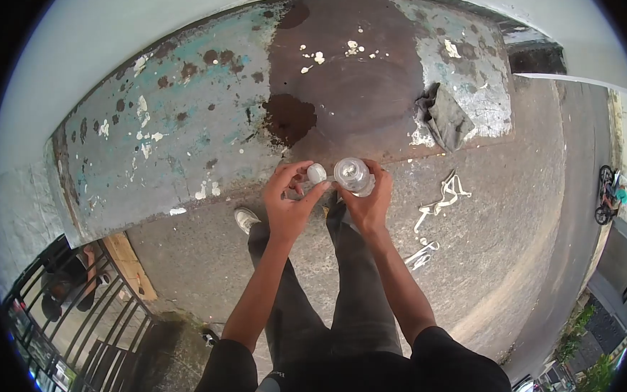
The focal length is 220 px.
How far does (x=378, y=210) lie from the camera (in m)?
0.379

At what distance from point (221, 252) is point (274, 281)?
0.982 metres

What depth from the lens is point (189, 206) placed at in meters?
0.530

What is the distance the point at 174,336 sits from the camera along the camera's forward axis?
3.865ft

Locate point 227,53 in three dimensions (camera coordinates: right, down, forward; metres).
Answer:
(-0.207, -0.339, 0.416)

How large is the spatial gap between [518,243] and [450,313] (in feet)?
3.614

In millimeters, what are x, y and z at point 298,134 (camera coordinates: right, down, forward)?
(-35, -143, 504)

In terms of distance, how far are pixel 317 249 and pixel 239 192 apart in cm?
79.5

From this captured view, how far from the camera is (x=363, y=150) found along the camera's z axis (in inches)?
21.02

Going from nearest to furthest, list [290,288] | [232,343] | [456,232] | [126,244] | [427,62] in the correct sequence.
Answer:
[232,343] < [427,62] < [290,288] < [126,244] < [456,232]

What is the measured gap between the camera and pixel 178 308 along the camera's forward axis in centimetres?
130.5

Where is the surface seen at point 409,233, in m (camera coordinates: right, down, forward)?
(0.605, 0.235, 1.291)

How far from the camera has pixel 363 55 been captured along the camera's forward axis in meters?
0.452

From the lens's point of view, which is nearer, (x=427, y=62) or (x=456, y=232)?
(x=427, y=62)

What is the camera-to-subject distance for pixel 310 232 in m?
1.189

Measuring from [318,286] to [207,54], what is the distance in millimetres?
1322

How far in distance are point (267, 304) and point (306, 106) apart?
424 mm

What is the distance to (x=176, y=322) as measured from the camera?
4.197ft

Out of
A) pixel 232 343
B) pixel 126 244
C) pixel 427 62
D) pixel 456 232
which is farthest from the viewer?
pixel 456 232

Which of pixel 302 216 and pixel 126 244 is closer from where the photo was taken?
pixel 302 216

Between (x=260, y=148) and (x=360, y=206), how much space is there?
271mm

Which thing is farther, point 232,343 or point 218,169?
point 218,169

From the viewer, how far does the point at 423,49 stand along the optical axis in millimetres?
444
